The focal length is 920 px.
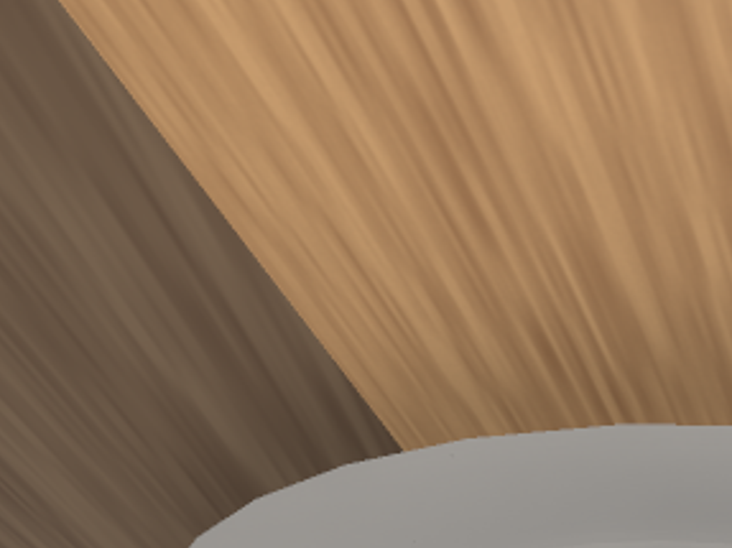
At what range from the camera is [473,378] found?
0.401 feet

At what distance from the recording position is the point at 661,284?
104 mm

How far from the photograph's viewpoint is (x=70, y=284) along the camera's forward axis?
4.97 inches

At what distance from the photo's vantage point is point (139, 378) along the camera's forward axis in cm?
13.9

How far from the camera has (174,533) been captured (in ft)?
0.571

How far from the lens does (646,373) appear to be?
0.115m

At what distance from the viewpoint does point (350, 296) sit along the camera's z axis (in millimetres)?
116

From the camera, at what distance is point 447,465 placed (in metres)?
0.111

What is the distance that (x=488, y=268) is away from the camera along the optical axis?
0.108 meters

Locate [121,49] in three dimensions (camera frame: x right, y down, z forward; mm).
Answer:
(-25, -23, 96)
